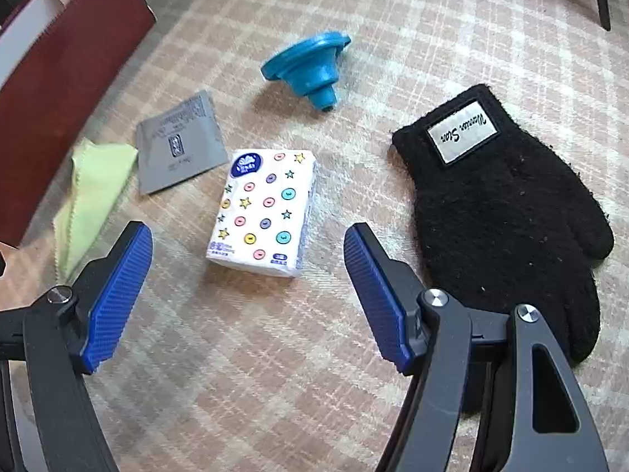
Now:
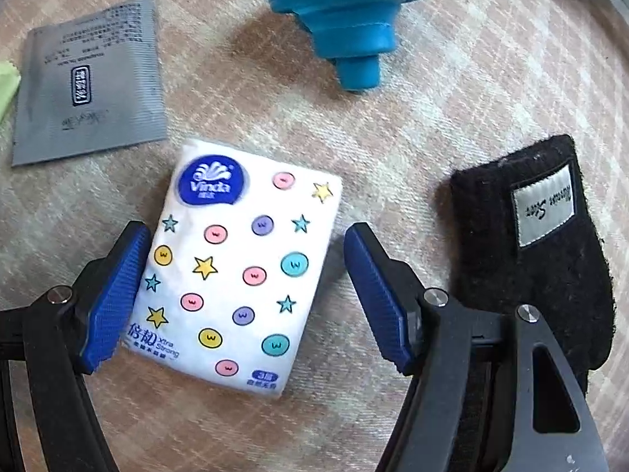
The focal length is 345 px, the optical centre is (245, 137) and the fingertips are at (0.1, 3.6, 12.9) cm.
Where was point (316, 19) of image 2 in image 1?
[288, 76]
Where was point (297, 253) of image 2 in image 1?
[289, 188]
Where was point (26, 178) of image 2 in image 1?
[150, 202]
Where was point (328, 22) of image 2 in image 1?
[294, 75]
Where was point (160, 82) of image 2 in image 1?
[220, 134]
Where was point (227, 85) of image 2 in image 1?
[256, 127]
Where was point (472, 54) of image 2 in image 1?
[405, 62]
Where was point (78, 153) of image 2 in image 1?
[180, 181]
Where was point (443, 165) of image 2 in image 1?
[390, 135]
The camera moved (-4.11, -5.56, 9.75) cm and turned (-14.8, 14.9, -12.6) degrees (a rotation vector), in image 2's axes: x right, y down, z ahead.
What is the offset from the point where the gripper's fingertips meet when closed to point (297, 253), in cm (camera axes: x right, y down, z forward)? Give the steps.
In image 1: (289, 188)
Lens distortion: small
With the camera's turn undone = (289, 188) rotated by (14.8, -14.9, 12.6) degrees = (197, 97)
Shift in y = 97 - 253 = -156 px
Pixels from centre = 97 - 137 = -40 px
Depth = (focal length · move down - pixels from centre · move ahead) / shift = (345 · (-5.56) - (-40) · 9.75) / (-156) = (-1918.2 - (-390)) / (-156) = -1528.2 / (-156) = 9.8 cm
Right of the camera ≈ 1.6 cm
Down from the camera ≈ 3.5 cm
From the fingertips = (right, down, depth) - fingertips = (1.6, 3.5, 9.8) - (0.1, 3.6, 12.9) = (1.5, -0.1, -3.1) cm
Between the fingers? maybe
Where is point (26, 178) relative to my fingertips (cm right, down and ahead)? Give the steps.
In image 1: (150, 202)
Lens distortion: large, but it has little effect on this depth
With the camera's turn undone = (150, 202) rotated by (14.8, -14.9, 12.6) degrees = (41, 79)
Shift in y = 79 - 178 = -99 px
Pixels from centre = 79 - 137 = -58 px
Depth = (focal length · move down - pixels from centre · move ahead) / shift = (345 · (-5.56) - (-58) · 9.75) / (-99) = (-1918.2 - (-565.5)) / (-99) = -1352.7 / (-99) = 13.7 cm
Right of the camera ≈ -10.3 cm
Down from the camera ≈ 1.9 cm
From the fingertips = (right, down, depth) - fingertips = (-10.3, 1.9, 13.7) - (0.1, 3.6, 12.9) = (-10.4, -1.7, 0.8) cm
Between the fingers? no
